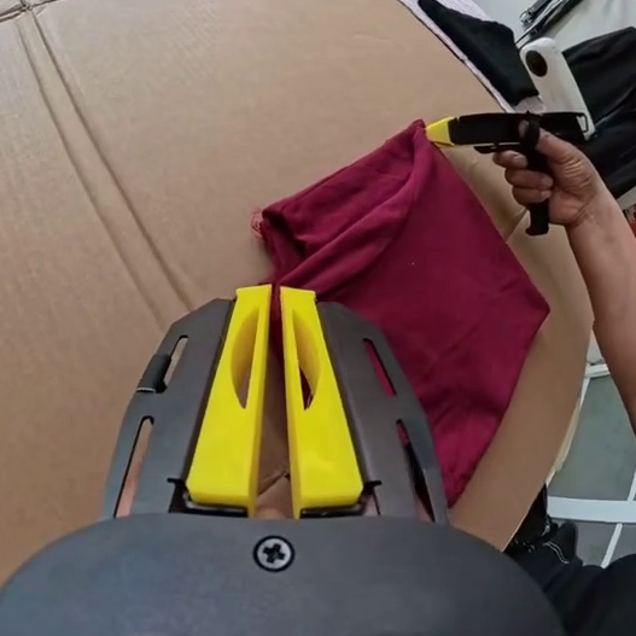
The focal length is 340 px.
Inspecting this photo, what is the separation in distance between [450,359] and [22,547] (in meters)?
0.360

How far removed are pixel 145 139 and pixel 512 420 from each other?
0.477 m

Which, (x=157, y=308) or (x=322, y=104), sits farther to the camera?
(x=322, y=104)

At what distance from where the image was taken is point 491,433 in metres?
0.313

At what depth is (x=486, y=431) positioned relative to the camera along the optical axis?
30.9 cm

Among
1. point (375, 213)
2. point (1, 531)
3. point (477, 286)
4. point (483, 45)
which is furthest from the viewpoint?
point (483, 45)

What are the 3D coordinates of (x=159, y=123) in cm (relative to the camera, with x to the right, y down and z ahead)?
(-13.2, -16.7, 24.2)

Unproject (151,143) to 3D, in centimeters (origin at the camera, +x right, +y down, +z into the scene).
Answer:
(-13.4, -14.4, 23.5)

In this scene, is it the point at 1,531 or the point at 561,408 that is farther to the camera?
the point at 561,408

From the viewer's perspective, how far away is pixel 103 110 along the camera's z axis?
0.219 metres

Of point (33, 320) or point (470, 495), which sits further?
point (470, 495)

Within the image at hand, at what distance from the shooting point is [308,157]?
12.02 inches

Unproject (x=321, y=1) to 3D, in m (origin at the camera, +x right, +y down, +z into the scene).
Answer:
(0.028, -0.528, 0.424)

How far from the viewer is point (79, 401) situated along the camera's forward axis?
0.175 metres

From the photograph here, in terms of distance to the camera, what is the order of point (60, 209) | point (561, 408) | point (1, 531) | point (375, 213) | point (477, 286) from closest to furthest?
point (1, 531) → point (60, 209) → point (375, 213) → point (477, 286) → point (561, 408)

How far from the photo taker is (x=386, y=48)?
457 millimetres

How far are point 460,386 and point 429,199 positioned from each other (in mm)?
185

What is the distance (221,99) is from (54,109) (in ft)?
0.517

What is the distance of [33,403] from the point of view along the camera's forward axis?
160mm

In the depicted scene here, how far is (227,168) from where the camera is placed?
26.2 centimetres

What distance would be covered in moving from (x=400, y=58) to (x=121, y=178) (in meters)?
0.504

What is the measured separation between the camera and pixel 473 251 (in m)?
0.350

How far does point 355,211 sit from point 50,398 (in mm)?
269
